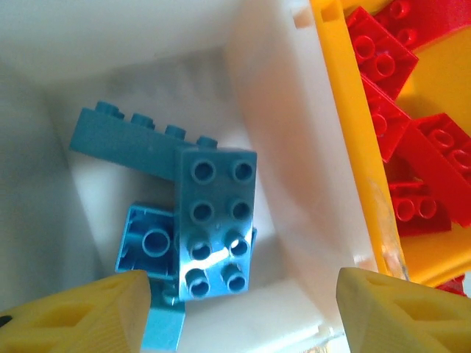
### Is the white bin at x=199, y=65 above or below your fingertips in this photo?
above

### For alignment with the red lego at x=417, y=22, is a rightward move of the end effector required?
yes

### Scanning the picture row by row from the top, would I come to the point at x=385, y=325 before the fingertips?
no

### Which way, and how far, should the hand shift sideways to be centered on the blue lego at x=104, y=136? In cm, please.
5.9 centimetres left

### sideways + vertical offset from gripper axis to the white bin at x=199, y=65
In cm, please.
2.4 centimetres left, 5.8 centimetres up

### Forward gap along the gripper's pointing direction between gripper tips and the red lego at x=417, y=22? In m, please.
0.111 metres

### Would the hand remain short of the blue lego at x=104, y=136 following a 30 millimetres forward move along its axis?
yes

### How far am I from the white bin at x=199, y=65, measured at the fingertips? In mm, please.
120 millimetres

